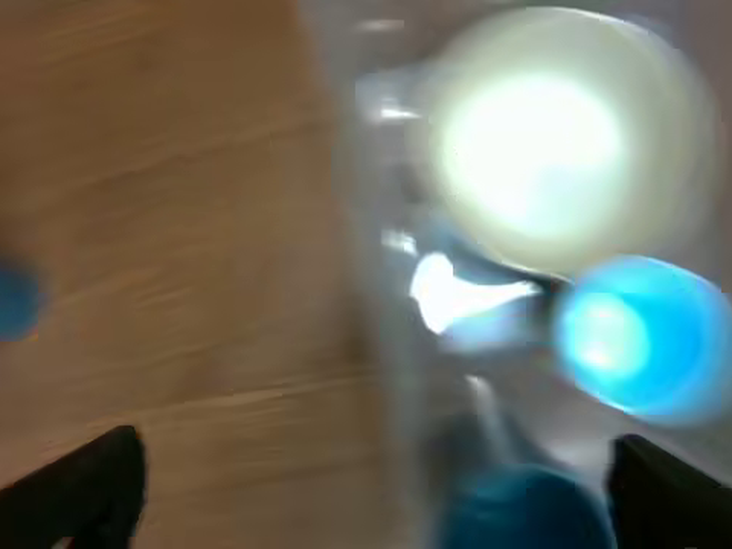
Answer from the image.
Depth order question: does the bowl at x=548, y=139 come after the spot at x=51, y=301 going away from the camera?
no
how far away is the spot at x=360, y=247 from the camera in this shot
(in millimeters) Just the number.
415
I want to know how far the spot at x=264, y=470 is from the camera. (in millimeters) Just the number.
414
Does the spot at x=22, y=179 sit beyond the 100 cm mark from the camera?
no
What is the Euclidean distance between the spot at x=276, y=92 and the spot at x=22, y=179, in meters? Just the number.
0.249
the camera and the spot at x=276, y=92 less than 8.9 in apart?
no
